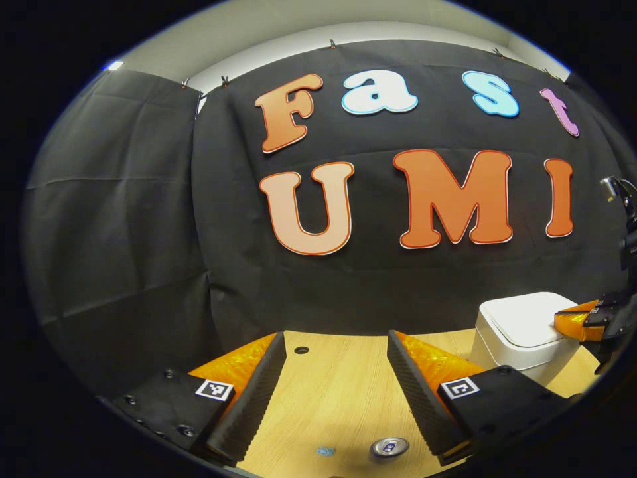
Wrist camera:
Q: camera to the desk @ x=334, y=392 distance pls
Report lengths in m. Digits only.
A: 0.387
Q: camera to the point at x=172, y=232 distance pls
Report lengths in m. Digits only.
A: 0.619
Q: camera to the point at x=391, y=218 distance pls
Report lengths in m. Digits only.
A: 0.547
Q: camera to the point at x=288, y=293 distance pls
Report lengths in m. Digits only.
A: 0.729
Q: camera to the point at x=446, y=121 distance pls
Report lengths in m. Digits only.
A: 0.431
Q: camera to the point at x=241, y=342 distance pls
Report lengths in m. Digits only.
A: 0.722
